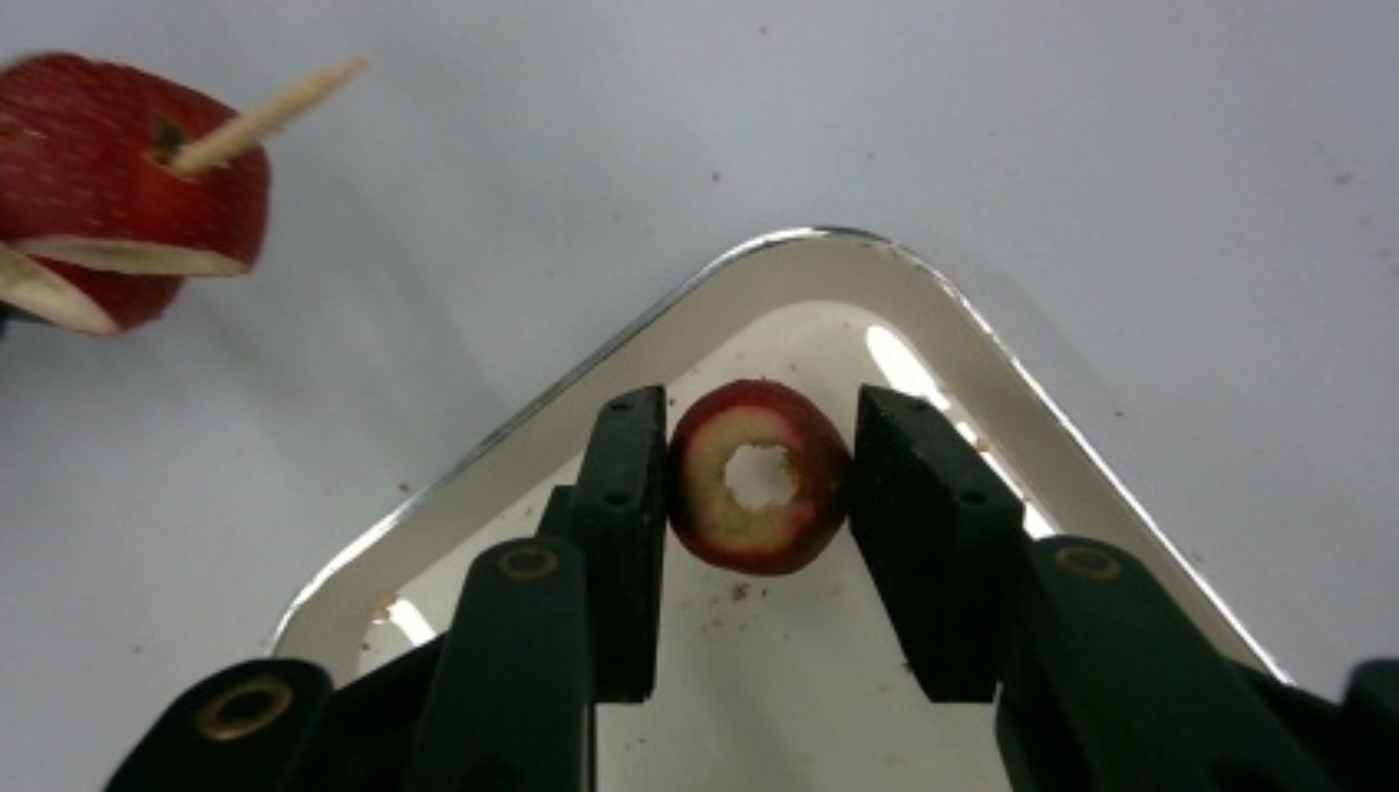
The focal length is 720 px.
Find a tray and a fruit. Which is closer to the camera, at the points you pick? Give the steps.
Tray: at (790, 707), depth ≈ 13.0 cm
Fruit: at (763, 536), depth ≈ 9.0 cm
Depths: 9.0 < 13.0
Closer to the camera: fruit
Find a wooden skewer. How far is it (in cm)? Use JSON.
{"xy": [202, 156], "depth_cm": 8.3}
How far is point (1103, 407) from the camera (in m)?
0.127
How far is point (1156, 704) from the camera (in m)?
0.050
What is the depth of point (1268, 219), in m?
0.125
